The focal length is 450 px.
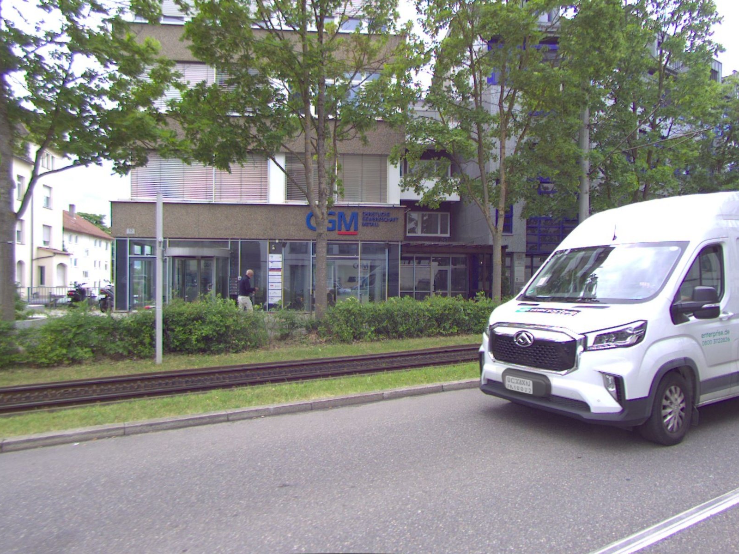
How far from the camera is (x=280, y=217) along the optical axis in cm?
1781

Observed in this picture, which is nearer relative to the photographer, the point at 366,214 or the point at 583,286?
the point at 583,286

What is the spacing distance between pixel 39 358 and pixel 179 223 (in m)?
10.3

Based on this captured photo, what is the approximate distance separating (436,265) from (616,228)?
20.3 m

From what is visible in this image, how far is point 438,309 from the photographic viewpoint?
12.8 m

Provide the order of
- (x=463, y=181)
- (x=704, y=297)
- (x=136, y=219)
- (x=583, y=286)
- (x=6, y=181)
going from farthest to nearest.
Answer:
1. (x=136, y=219)
2. (x=463, y=181)
3. (x=6, y=181)
4. (x=583, y=286)
5. (x=704, y=297)

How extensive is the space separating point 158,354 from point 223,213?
32.2 feet

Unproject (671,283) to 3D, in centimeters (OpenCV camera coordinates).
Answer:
(377, 8, 588)

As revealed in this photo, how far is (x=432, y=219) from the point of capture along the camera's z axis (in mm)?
33860

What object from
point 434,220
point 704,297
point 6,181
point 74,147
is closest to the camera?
point 704,297

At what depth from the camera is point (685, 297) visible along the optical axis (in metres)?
4.98

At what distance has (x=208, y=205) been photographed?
57.1 feet

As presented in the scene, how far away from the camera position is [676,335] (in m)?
4.78

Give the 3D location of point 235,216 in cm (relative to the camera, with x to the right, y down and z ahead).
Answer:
(-525, -228, 1759)

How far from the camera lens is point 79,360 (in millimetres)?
8014

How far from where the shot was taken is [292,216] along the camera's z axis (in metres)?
17.8

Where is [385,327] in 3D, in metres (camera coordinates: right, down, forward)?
(0.40, 1.29, 12.11)

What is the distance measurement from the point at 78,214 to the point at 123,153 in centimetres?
6517

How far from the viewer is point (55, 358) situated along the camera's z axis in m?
7.88

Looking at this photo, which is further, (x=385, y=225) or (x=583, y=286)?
(x=385, y=225)

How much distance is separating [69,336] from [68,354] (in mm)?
385

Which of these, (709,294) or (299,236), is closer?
(709,294)

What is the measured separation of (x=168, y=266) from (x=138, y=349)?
336 inches
